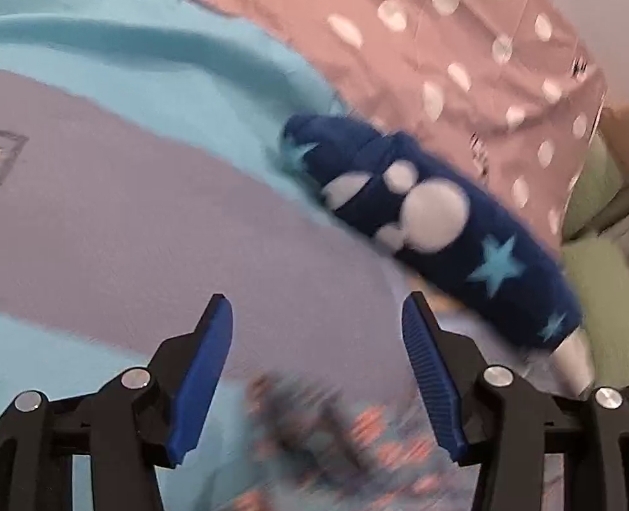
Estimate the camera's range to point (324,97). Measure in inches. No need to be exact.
Point (324,97) sits about 17 in away.
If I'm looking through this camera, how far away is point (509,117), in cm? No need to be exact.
81 cm.
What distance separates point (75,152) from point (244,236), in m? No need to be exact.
0.11 m
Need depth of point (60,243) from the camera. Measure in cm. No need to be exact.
Estimated at 16 cm.
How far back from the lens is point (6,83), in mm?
185 mm, roughly.
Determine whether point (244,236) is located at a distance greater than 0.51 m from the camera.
no
